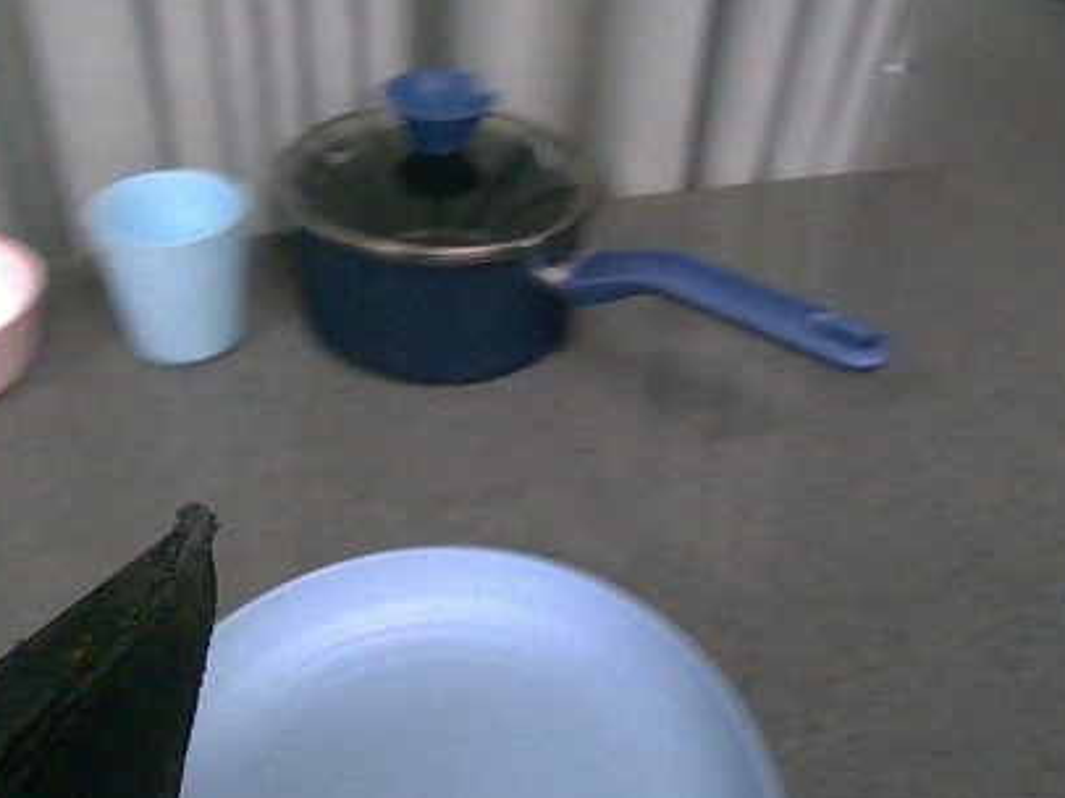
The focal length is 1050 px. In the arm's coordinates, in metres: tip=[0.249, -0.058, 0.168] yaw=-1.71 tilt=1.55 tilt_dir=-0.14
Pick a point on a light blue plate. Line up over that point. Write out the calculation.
Light blue plate: at (457, 744)
Going straight down, the gripper lands: below the picture
Gap right in the picture ≈ -0.034 m
Gap up in the picture ≈ 0.170 m
Picture right, in the arm's axes = (cos(yaw), sin(yaw)) = (cos(-1.71), sin(-1.71)) = (-0.139, -0.990)
Picture up, in the arm's axes = (-sin(yaw), cos(yaw)) = (0.990, -0.139)
Move = gap right × picture right + gap up × picture up = -0.034 × (-0.139, -0.990) + 0.170 × (0.990, -0.139) = (0.173, 0.010) m
Goal = tip + move = (0.249, -0.058) + (0.173, 0.010) = (0.422, -0.048) m
Length of the move = √(0.173² + 0.010²) = 0.173 m
Lined up already (within 0.02 m)? 0.173 ≥ 0.02, so no
